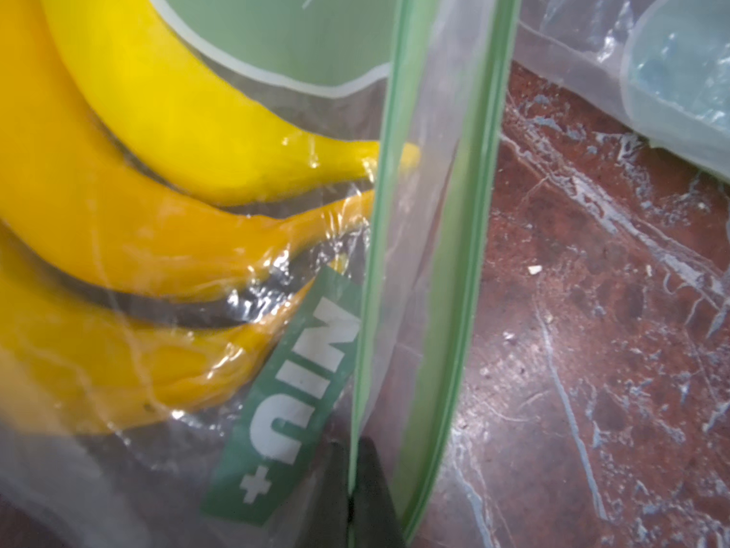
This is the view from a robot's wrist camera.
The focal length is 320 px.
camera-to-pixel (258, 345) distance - 0.087 m.
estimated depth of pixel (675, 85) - 0.138 m.
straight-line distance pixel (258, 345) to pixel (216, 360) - 0.011 m.
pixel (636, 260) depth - 0.127 m.
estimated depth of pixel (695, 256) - 0.130 m.
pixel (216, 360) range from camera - 0.085 m.
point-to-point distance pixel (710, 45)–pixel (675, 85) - 0.024 m.
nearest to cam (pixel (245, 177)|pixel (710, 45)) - Pixel (245, 177).
